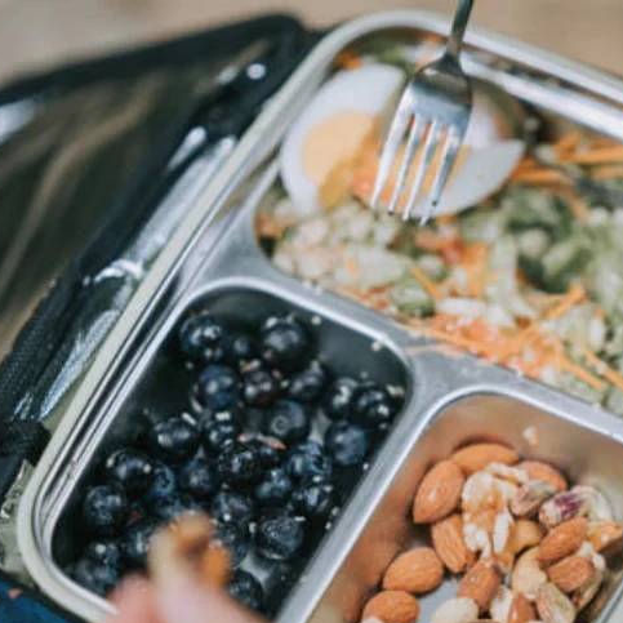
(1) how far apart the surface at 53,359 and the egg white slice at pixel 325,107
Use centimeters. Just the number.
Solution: 11.5
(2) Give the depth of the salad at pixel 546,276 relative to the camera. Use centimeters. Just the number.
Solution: 56.4
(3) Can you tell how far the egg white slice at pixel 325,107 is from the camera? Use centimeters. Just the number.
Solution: 55.5
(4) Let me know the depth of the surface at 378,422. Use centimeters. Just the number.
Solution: 53.3
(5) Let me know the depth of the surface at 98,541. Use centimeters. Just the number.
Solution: 50.2
